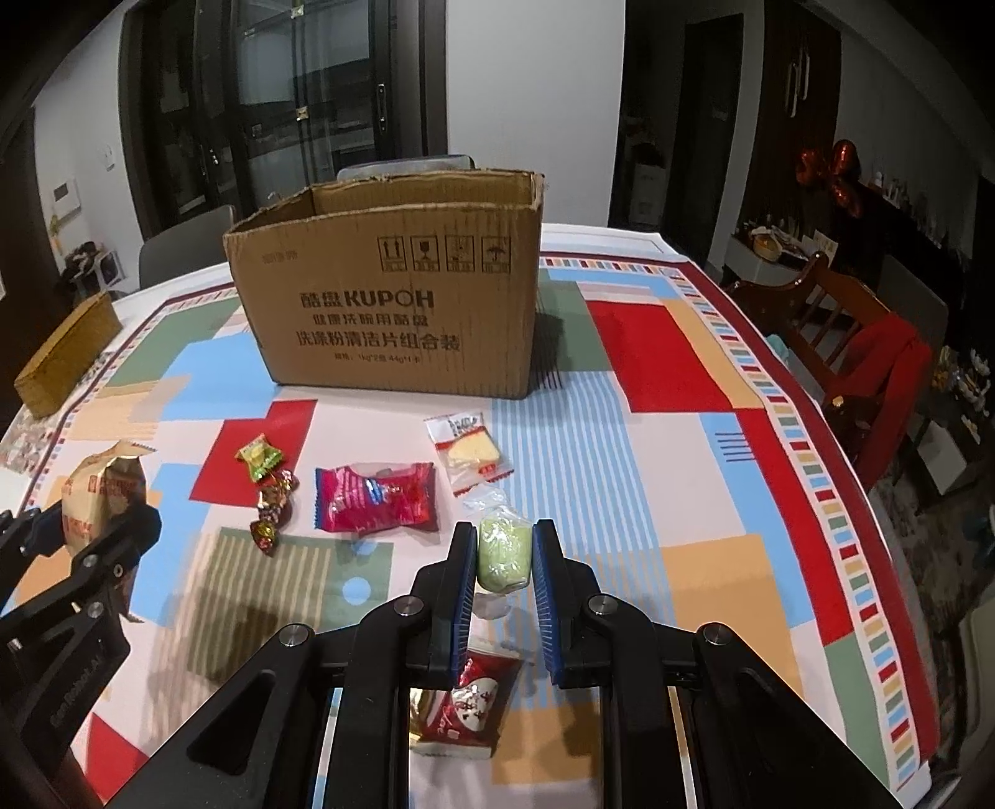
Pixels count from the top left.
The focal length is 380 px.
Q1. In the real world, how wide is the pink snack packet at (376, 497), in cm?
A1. 4 centimeters

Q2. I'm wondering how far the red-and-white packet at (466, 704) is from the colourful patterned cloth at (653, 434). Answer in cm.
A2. 22 centimeters

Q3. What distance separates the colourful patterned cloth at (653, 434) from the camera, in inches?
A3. 11 inches

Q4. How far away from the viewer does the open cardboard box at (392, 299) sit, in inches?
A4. 9 inches

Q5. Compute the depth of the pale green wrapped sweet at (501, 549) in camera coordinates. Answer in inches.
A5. 4 inches

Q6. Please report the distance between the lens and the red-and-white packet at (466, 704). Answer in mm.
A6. 138 millimeters

